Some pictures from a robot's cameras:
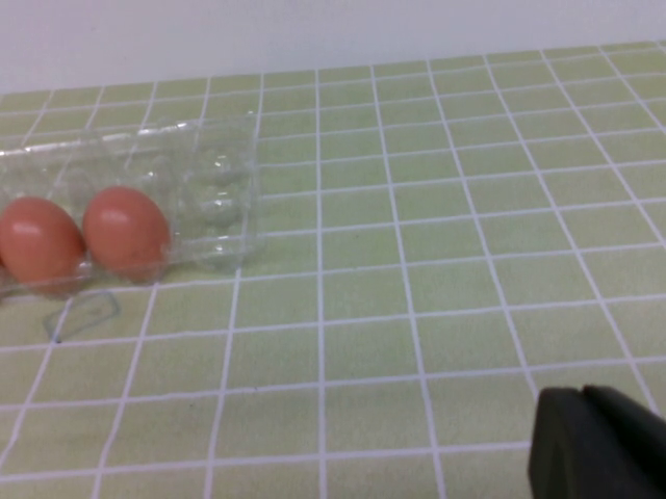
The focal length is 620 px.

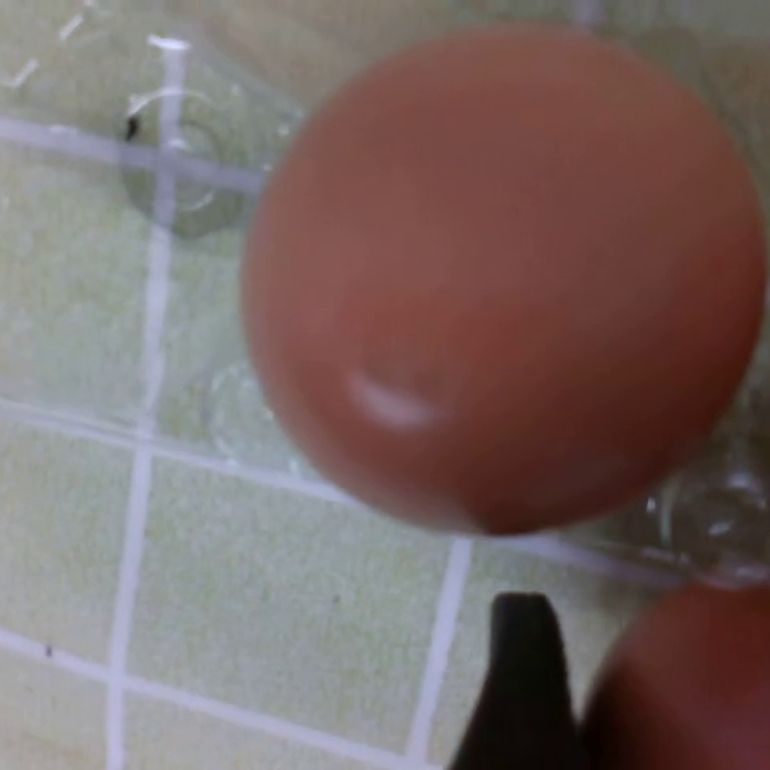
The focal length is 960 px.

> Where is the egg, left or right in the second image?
Right.
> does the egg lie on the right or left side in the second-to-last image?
Left.
